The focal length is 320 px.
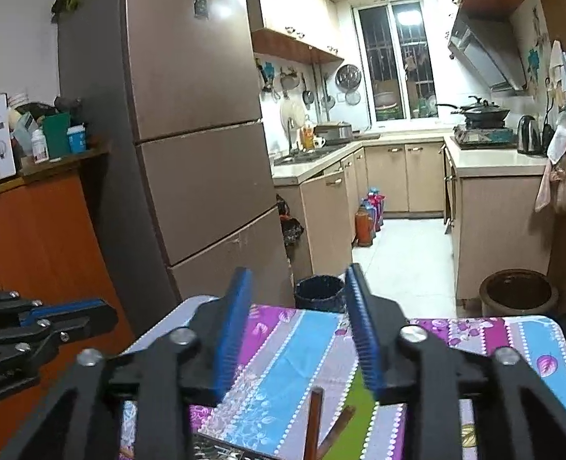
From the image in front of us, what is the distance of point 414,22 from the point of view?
2.583 m

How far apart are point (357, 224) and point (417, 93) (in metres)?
1.657

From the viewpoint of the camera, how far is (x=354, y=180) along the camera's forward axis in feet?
8.190

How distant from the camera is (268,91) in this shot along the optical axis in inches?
92.21

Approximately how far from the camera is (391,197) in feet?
9.489

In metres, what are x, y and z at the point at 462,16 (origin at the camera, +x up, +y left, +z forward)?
(1.277, -1.091, 1.372)

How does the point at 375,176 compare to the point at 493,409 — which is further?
the point at 375,176

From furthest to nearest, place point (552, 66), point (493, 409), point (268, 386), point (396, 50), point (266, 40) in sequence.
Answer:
point (396, 50), point (266, 40), point (552, 66), point (268, 386), point (493, 409)

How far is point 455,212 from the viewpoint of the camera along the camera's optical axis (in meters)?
1.641

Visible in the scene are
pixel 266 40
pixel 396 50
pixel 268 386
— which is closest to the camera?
pixel 268 386

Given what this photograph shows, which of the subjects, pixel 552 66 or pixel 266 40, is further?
pixel 266 40

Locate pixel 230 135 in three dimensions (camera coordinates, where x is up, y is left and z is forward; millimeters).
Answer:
(312, 177, 1015)

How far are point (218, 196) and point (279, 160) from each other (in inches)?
52.24

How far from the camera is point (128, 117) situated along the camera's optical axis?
73.9cm

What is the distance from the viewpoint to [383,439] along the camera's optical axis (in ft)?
1.027

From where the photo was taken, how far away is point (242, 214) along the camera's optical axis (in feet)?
3.579

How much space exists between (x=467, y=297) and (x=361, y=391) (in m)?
1.389

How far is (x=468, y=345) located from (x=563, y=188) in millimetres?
978

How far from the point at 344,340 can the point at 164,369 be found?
0.487 m

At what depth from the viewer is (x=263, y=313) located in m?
0.625

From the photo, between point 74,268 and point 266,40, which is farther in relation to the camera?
point 266,40

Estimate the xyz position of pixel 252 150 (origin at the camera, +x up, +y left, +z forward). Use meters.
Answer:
(0.286, 0.113, 1.120)

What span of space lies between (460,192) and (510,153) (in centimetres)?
45.4
